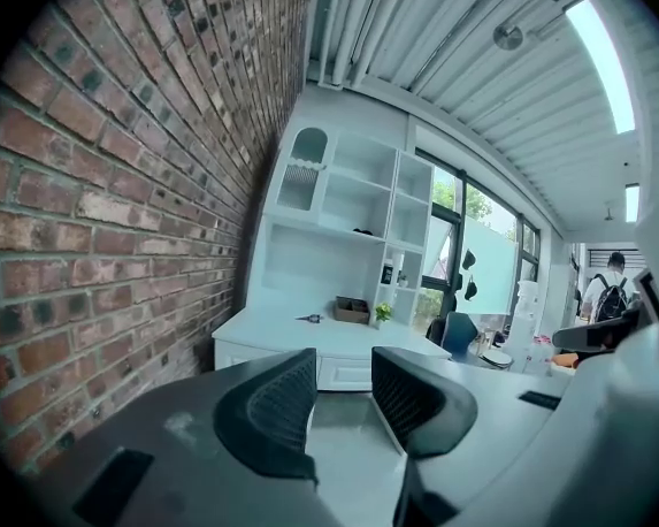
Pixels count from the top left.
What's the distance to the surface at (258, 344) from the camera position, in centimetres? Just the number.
54
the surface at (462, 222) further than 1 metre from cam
Yes
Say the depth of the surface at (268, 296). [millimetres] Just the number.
1082
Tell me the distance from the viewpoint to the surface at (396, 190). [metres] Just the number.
0.96
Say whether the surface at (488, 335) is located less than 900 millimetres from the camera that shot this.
No
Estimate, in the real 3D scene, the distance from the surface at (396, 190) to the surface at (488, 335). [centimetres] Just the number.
188
